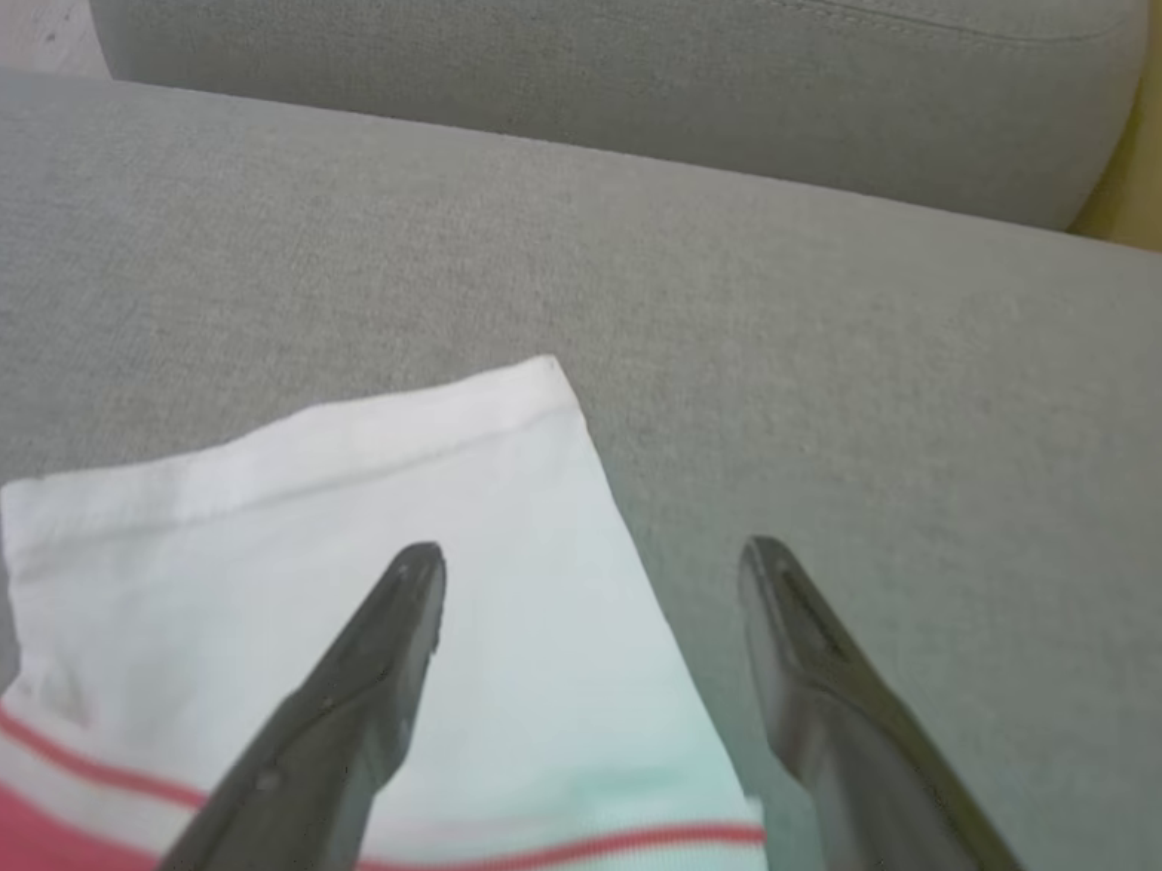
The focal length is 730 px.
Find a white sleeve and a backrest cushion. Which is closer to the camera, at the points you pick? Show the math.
White sleeve: at (279, 534), depth ≈ 17.3 cm
Backrest cushion: at (606, 45), depth ≈ 34.8 cm
Depths: 17.3 < 34.8
Closer: white sleeve
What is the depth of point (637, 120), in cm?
37.2
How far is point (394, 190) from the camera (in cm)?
22.4
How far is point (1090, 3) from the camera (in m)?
0.33
